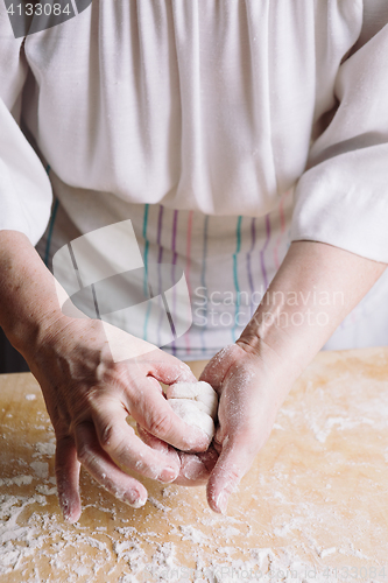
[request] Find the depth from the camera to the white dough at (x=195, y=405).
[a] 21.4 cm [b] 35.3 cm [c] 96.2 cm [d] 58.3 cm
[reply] [d] 58.3 cm
